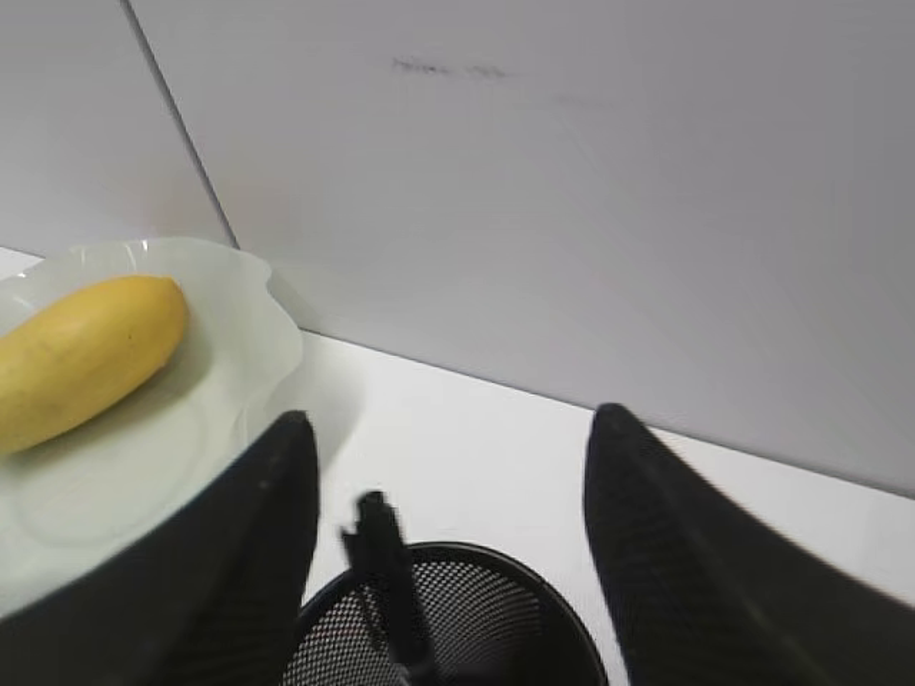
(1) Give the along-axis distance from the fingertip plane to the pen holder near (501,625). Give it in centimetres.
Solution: It's 5.6 cm.
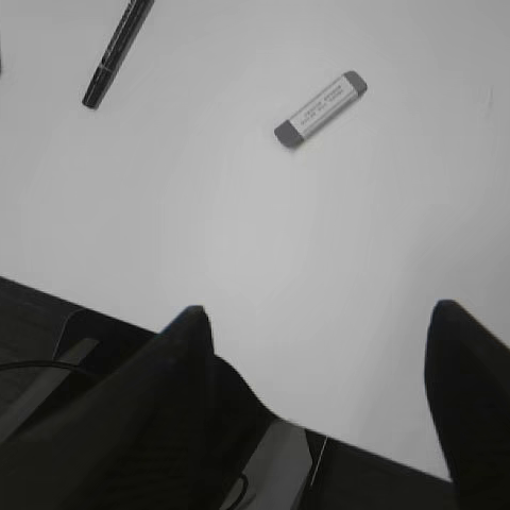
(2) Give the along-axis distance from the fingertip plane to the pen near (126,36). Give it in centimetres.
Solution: It's 26.5 cm.
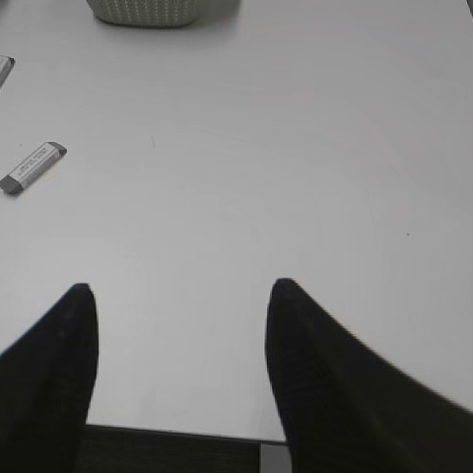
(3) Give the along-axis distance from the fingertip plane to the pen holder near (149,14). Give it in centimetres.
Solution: It's 43.7 cm.
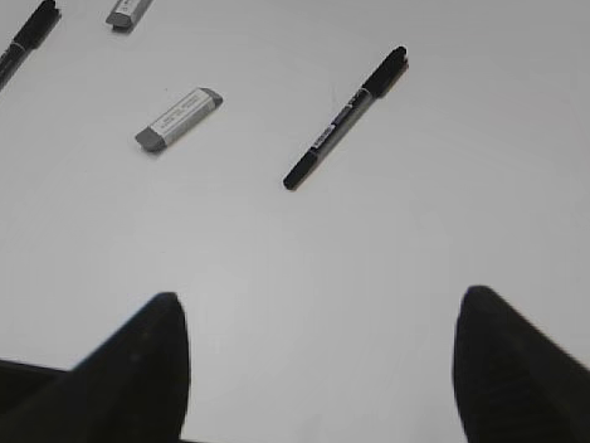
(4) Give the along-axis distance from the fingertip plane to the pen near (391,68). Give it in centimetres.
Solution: It's 33.0 cm.
